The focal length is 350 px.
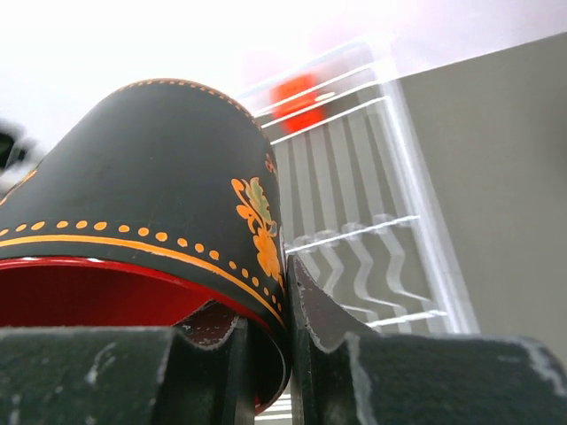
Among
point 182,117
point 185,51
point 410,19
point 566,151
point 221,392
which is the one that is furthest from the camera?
point 185,51

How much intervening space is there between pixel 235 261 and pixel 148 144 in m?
0.046

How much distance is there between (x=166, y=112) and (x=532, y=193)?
0.406 m

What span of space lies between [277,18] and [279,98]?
0.120 metres

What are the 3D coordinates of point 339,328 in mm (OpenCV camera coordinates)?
(12, 25, 76)

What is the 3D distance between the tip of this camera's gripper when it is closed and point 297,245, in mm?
328

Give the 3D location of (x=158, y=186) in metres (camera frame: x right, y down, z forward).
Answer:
(-0.034, -0.008, 0.094)

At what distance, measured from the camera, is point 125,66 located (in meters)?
0.535

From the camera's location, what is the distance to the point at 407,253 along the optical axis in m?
0.409

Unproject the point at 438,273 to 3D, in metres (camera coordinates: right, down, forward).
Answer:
(0.174, 0.064, 0.385)

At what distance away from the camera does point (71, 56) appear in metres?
0.521

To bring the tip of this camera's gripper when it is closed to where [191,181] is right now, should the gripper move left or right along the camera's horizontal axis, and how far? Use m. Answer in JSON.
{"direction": "left", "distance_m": 0.023}

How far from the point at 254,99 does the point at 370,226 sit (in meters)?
0.298

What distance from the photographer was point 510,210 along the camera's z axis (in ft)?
1.248

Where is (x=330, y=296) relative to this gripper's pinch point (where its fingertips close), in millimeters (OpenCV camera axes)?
(63, 80, 283)

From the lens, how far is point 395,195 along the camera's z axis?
442 mm

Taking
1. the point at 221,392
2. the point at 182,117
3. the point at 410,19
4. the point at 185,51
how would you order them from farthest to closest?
the point at 185,51 > the point at 410,19 > the point at 182,117 > the point at 221,392

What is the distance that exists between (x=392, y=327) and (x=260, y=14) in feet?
1.368

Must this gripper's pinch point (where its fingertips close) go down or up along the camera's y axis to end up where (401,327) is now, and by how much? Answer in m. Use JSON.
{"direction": "down", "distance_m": 0.103}

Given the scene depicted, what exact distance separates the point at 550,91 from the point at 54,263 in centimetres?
52.6

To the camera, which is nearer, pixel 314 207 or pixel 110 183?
pixel 110 183

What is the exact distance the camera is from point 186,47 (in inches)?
19.54

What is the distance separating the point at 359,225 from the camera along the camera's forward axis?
44.8 centimetres

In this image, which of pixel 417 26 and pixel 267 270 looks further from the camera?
pixel 417 26

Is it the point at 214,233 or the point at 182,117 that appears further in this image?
the point at 182,117

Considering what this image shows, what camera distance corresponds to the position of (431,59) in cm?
48.9

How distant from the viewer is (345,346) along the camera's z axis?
40 mm
